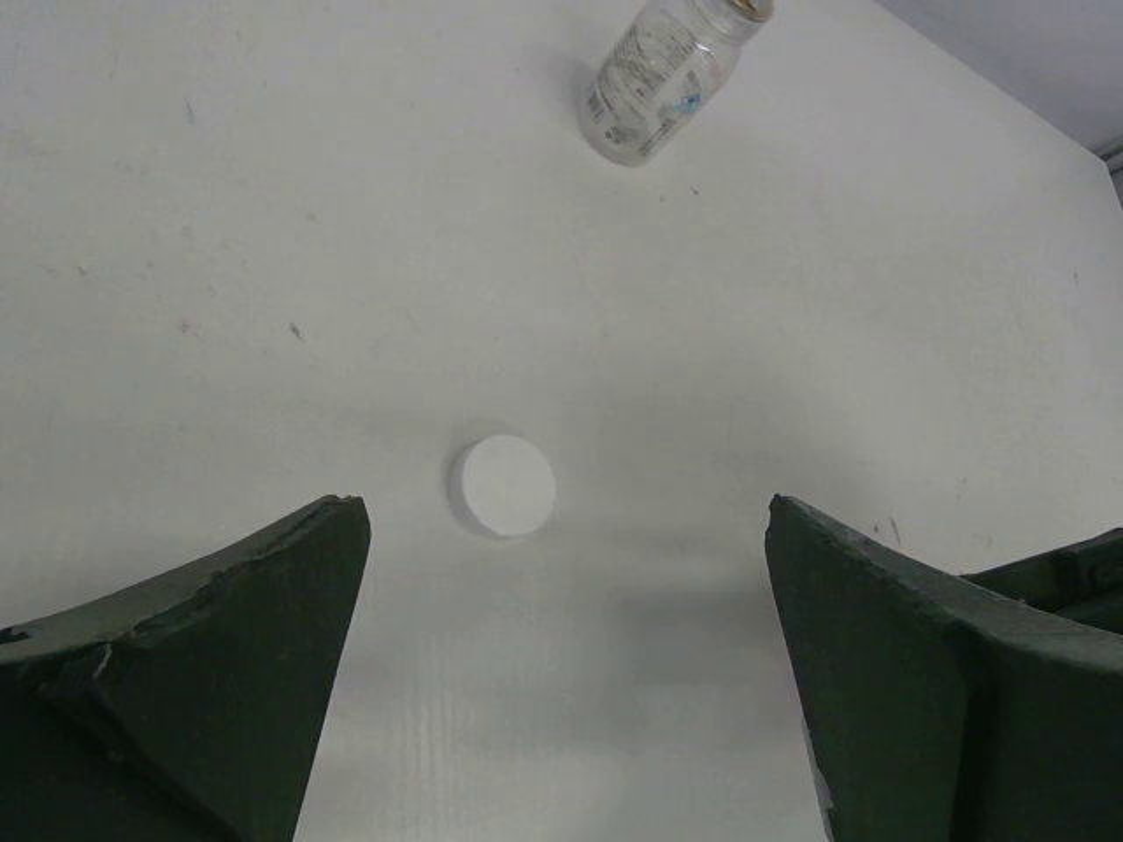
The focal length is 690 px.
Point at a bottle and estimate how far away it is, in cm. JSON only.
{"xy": [676, 53], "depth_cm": 29.8}
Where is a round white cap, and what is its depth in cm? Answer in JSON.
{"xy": [500, 483], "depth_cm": 25.3}
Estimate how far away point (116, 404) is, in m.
0.207
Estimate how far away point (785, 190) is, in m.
0.420
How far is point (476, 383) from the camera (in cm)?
27.1
